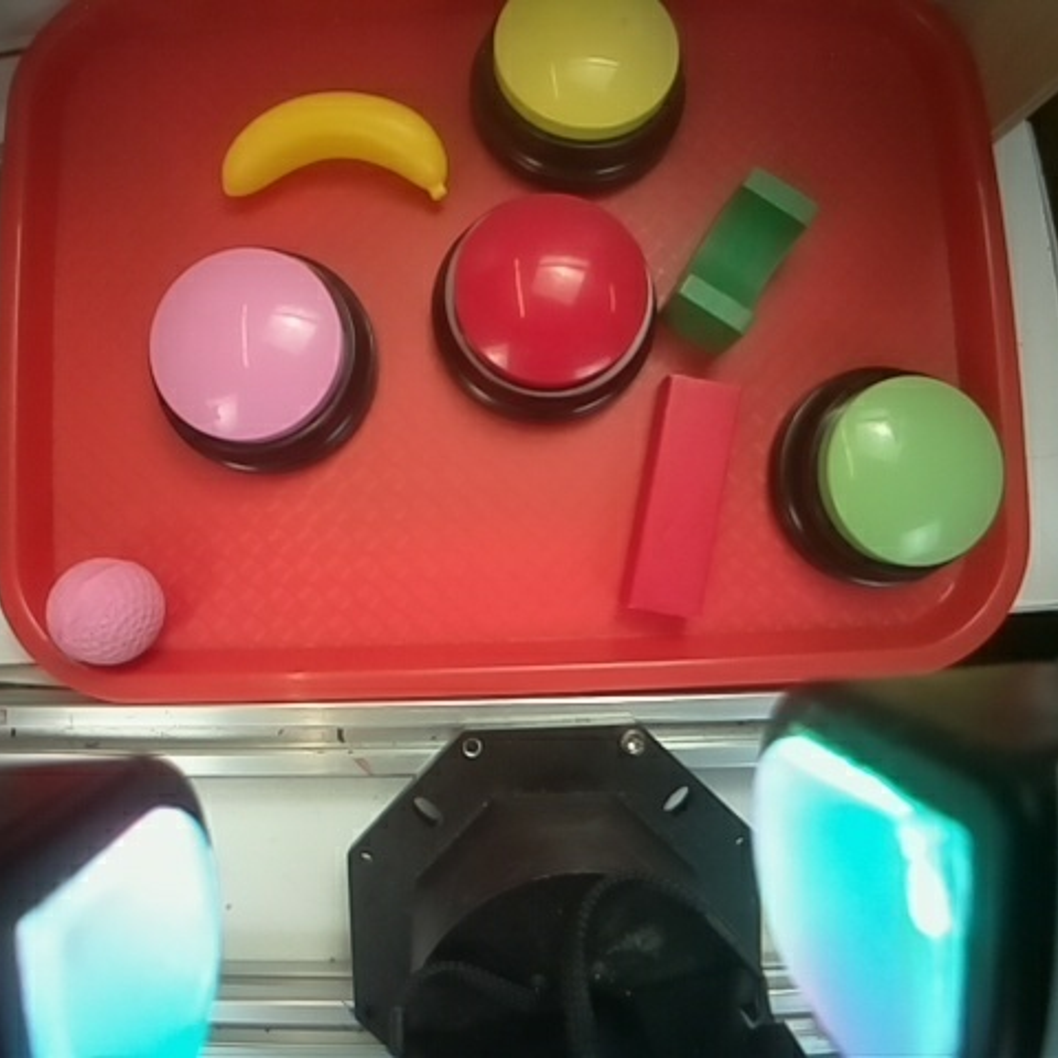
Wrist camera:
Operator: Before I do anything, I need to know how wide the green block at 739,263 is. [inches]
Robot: 1.3 in.
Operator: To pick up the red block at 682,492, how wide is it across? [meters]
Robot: 0.032 m.
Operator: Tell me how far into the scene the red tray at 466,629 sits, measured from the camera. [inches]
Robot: 11.7 in.
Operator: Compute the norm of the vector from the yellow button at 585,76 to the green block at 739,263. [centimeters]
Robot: 9.7 cm.
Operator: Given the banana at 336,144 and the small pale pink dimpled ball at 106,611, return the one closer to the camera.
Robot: The small pale pink dimpled ball.
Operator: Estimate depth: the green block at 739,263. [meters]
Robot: 0.298 m.
